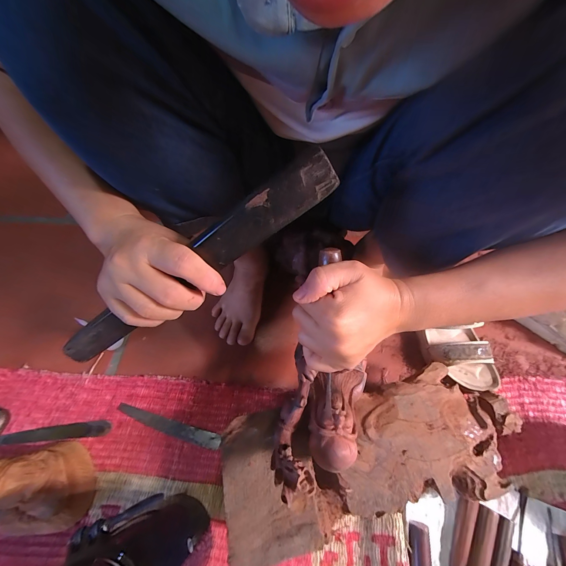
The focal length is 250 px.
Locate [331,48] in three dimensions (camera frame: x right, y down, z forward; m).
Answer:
(0.029, -0.140, 0.149)

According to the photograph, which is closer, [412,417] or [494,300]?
[494,300]

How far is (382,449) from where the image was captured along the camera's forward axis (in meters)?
0.292

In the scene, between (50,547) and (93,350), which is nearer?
(93,350)

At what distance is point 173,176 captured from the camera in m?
0.217

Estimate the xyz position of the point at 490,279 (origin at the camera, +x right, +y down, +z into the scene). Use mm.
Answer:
(168, -3, 202)

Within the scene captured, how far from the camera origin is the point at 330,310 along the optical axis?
0.193 m

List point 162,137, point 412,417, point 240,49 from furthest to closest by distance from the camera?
point 412,417 > point 162,137 > point 240,49

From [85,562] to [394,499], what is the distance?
28.6cm

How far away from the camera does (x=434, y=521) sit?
1.064 ft

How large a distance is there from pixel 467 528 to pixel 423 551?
6.8 centimetres

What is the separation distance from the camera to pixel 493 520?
31.1 centimetres

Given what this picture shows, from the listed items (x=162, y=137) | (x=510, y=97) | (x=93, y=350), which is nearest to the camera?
(x=510, y=97)

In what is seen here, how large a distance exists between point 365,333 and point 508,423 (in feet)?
0.973

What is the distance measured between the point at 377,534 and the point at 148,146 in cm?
48.9

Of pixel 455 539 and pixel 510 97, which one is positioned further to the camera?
pixel 455 539

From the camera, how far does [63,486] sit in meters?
0.314

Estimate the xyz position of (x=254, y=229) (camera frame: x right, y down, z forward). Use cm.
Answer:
(-2.0, -3.9, 17.8)

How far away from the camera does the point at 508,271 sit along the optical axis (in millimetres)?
199

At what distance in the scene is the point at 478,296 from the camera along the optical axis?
0.669 feet

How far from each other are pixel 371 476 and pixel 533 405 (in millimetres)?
316

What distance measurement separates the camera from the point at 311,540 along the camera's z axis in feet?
0.820

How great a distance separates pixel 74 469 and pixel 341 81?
0.531 metres
